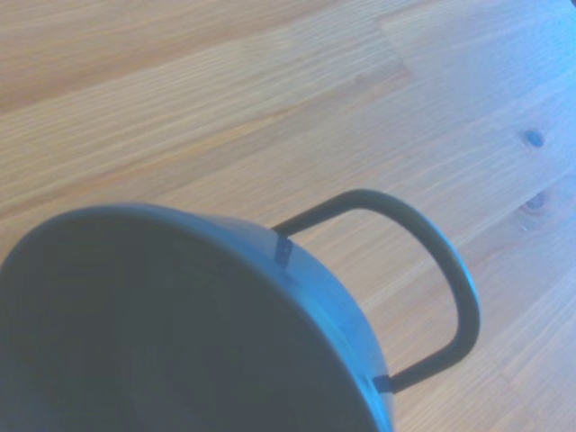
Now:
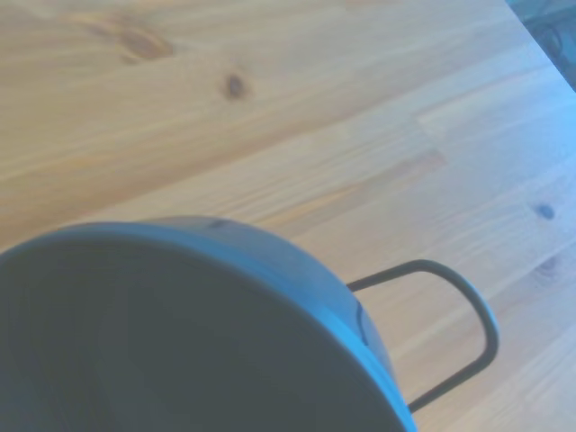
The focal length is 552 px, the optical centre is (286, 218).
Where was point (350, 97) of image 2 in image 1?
out of view
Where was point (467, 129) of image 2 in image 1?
[439, 37]
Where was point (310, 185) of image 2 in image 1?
[236, 106]
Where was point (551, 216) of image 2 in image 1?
[539, 143]
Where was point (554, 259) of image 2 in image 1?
[543, 196]
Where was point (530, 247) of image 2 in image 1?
[515, 182]
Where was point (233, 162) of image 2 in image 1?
[129, 75]
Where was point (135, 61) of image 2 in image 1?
out of view
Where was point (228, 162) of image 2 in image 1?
[121, 74]
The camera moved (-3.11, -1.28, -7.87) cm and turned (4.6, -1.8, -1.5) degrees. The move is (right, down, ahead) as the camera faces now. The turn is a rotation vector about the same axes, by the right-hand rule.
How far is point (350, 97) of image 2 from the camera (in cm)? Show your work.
In image 1: out of view, so can't triangulate
Depth: about 40.7 cm
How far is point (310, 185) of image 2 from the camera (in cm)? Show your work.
In image 1: (236, 106)
Lens distortion: small
Without the rotation = (236, 106) rotated by (-4.6, 1.8, 1.5) degrees = (256, 151)
Disparity in x = 256 - 310 = -54 px
Pixels from centre = 256 - 286 = -30 px
Depth = (focal length * move right - pixels from centre * move ahead) / disparity = (552 * (-3.11) - (-30) * (-7.87)) / (-54) = (-1716.72 - 236.1) / (-54) = -1952.82 / (-54) = 36.2 cm
